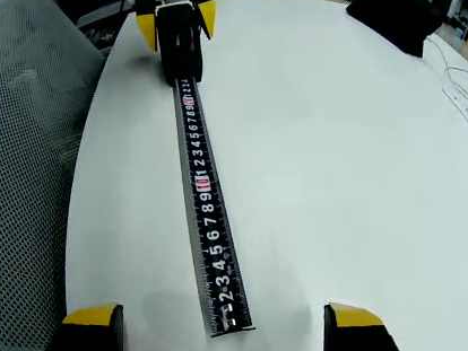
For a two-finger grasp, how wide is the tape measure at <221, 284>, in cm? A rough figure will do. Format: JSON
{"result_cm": 3}
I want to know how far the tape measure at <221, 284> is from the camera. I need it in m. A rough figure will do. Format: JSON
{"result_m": 0.14}
